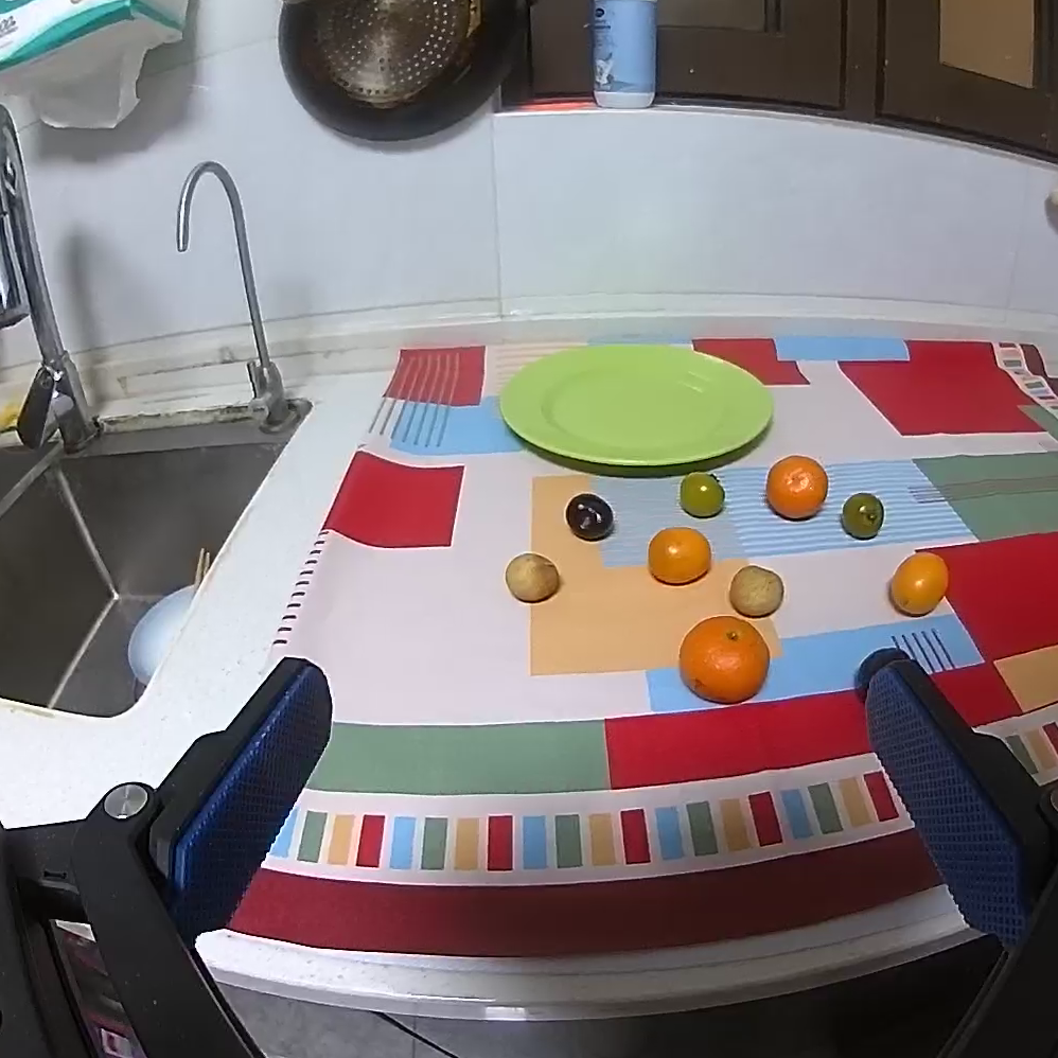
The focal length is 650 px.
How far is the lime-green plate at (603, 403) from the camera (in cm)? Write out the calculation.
Physical span ≈ 21.6 cm
Edge pixels: (499, 407), (772, 407)
Apparent span = 772 − 499 = 273 px
Depth = focal length × physical span ÷ apparent span = 650 × 21.6 ÷ 273 = 51.4 cm
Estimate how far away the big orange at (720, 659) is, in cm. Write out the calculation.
Physical span ≈ 4.1 cm
Edge pixels: (679, 659), (769, 659)
Apparent span = 769 − 679 = 90 px
Depth = focal length × physical span ÷ apparent span = 650 × 4.1 ÷ 90 = 29.6 cm
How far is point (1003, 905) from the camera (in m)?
0.055
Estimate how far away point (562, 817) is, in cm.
23.6
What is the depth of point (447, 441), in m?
0.497
